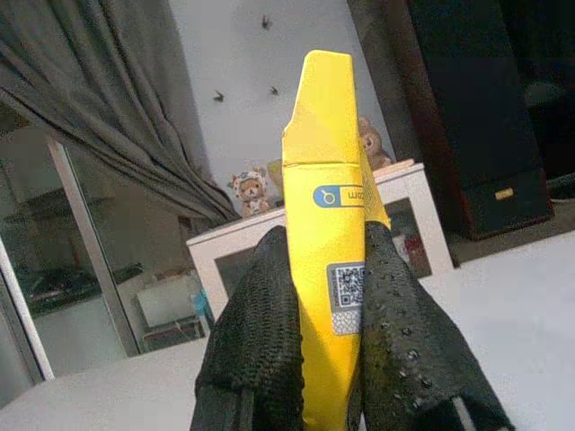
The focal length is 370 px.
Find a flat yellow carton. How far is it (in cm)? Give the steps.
Location: (329, 216)
Edges: (323, 50), (351, 393)
Size in the image = √((351 - 323)² + (393 - 50)²) = 344 px
Physical size ≈ 8.1 cm
Distance = focal length × physical size / size in the image = 370 × 8.1 / 344 = 8.7 cm
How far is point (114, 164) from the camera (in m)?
1.360
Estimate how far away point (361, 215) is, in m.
0.081
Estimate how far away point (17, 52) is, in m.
1.308
